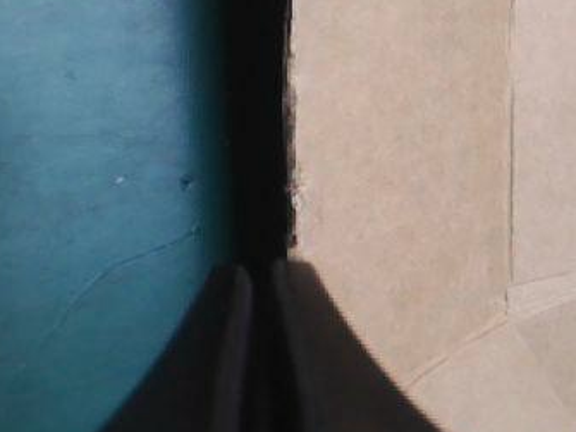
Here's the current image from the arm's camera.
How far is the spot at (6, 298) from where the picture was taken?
20.1 cm.
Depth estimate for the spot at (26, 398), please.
21.0 cm.
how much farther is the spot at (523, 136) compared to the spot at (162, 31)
8.0 cm.
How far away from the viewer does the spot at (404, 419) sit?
8.2 cm.
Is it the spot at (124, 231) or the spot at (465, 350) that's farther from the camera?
The spot at (465, 350).
